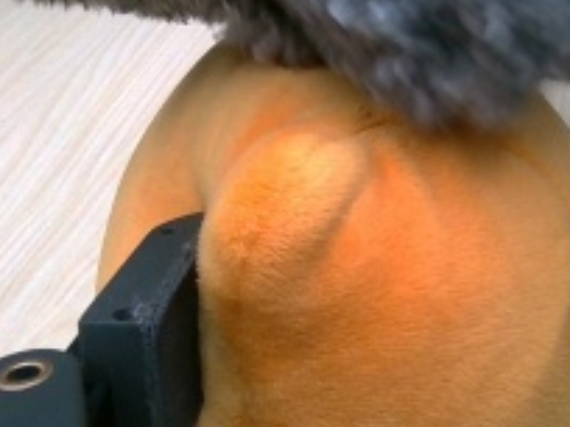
closer one? the orange plush toy @ 375,341 / the spot at 183,199
A: the spot at 183,199
B: the orange plush toy @ 375,341

B: the orange plush toy @ 375,341

What depth would a depth sensor at the camera report for the spot at 521,57?
A: 157 millimetres
B: 87 millimetres

B: 87 millimetres

Where along the depth axis is the spot at 48,336, counting from the camera?
A: 231 millimetres
B: 121 millimetres
C: 33 millimetres
D: 64 millimetres

A: 231 millimetres

